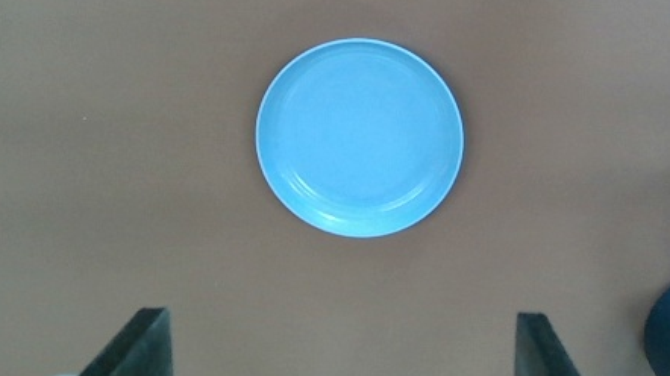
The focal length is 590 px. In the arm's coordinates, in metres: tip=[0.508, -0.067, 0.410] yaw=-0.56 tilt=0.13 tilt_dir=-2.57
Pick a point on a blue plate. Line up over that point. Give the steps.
Blue plate: pixel (358, 125)
Going straight down, the gripper lands at: (394, 77)
Error right in the picture: about -0.036 m
Error up in the picture: about -0.046 m
Picture right, in the arm's axes = (cos(yaw), sin(yaw)) = (cos(-0.56), sin(-0.56)) = (0.847, -0.531)
Picture up, in the arm's axes = (-sin(yaw), cos(yaw)) = (0.531, 0.847)
Move = error right * picture right + error up * picture up = -0.036 * (0.847, -0.531) + (-0.046) * (0.531, 0.847) = (-0.055, -0.020) m
New position = tip + move = (0.508, -0.067) + (-0.055, -0.020) = (0.453, -0.087) m
Distance to move = sqrt((-0.055)^2 + (-0.020)^2) = 0.059 m
Lined up to begin with (within 0.02 m)? 0.059 >= 0.02, so no
